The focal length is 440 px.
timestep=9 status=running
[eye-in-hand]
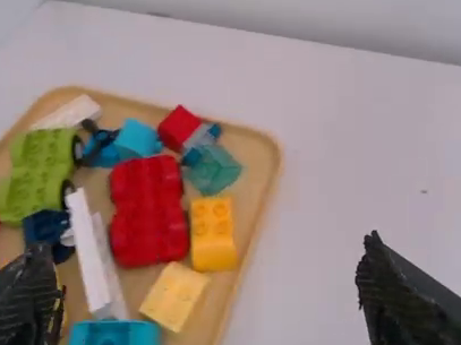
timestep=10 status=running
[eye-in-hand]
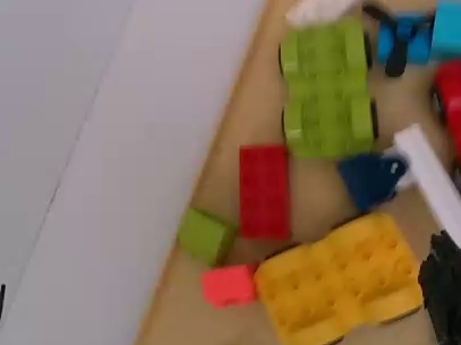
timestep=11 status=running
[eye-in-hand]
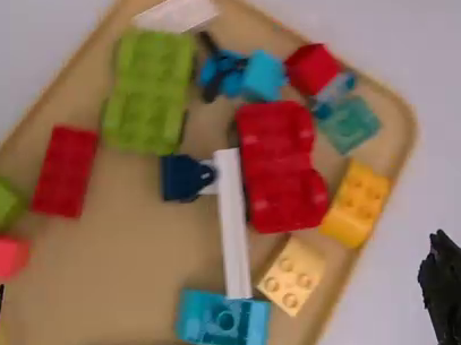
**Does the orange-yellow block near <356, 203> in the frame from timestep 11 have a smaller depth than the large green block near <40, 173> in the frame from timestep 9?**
yes

